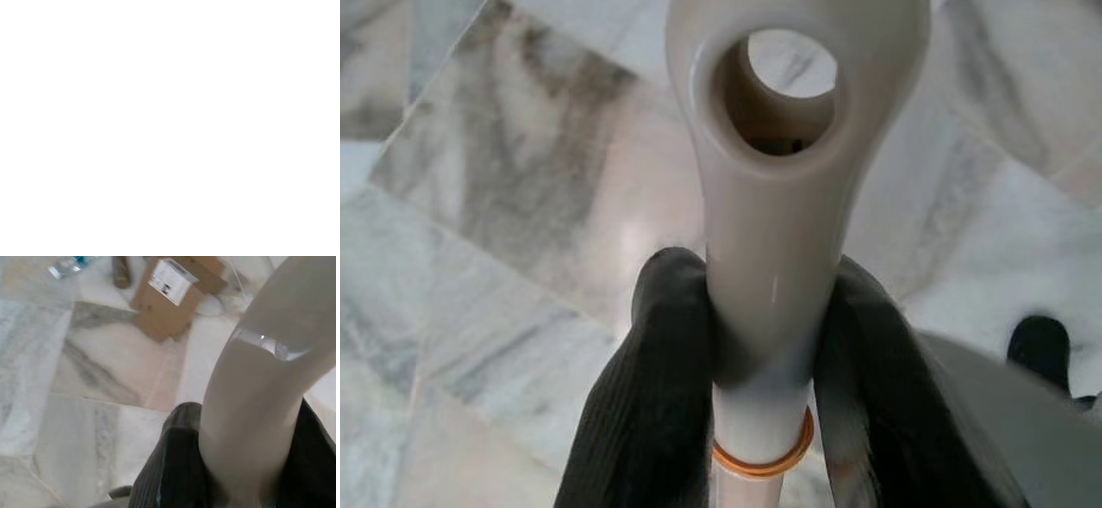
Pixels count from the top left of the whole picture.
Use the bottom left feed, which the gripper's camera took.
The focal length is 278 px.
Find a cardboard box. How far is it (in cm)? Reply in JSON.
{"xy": [172, 287], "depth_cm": 66.7}
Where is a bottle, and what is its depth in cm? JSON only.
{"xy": [70, 264], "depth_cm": 75.5}
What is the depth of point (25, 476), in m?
0.680
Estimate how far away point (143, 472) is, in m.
0.063
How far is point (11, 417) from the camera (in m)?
0.705
